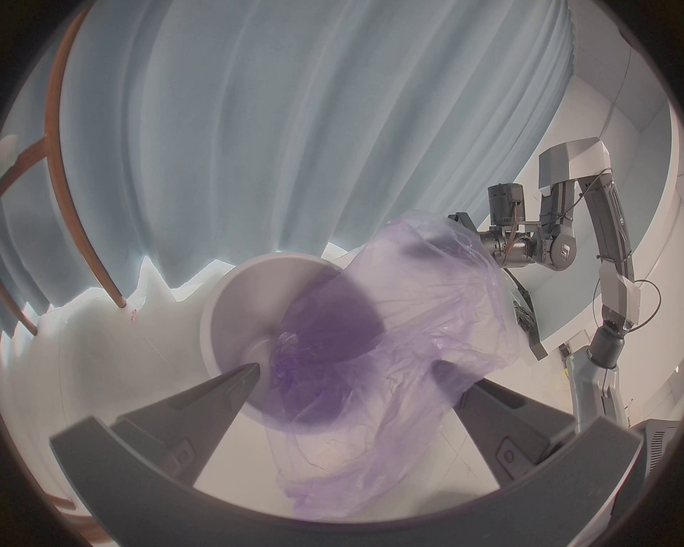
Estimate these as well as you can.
### From where this photo was taken, how far away is point (259,201)?
A) 49.7 centimetres
B) 19.6 centimetres
C) 31.3 centimetres
D) 79.1 centimetres
C) 31.3 centimetres

### I need to know if point (296,187) is closer than 70 centimetres to the camera.
A) No
B) Yes
B) Yes

### Work out how much farther point (402,184) lies from the camera than point (226,129) does.
A) 25.1 centimetres
B) 51.2 centimetres
A) 25.1 centimetres

### Given 50 centimetres, is point (275,280) nearer the camera than that?
A) No
B) Yes
B) Yes

### Point (294,238) from point (296,187), distance?
A) 9.8 centimetres
B) 14.0 centimetres
B) 14.0 centimetres

### In this picture, how far from the camera is point (294,238)?
A) 100.3 centimetres
B) 48.2 centimetres
B) 48.2 centimetres

